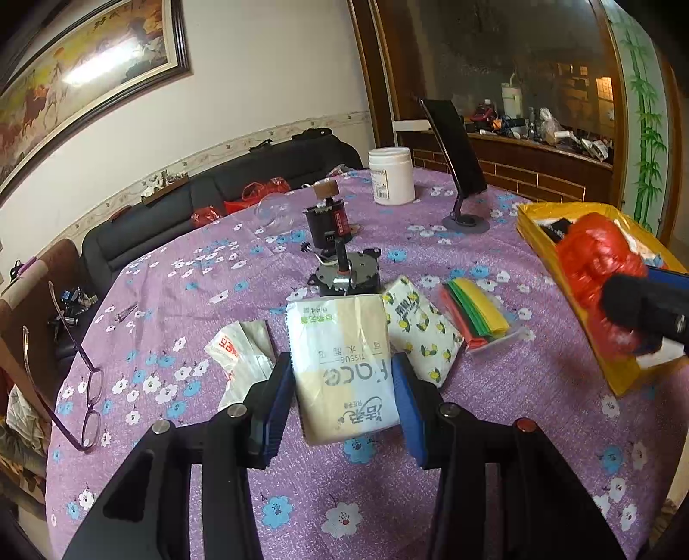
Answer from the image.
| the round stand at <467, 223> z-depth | 38 centimetres. |
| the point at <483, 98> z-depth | 92 centimetres. |
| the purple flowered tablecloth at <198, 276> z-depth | 39 centimetres. |
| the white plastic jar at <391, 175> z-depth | 45 centimetres. |
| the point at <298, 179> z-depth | 143 centimetres. |
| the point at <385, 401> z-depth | 11 centimetres. |
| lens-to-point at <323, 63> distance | 135 centimetres. |
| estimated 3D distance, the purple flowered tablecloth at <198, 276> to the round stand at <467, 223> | 44 centimetres. |
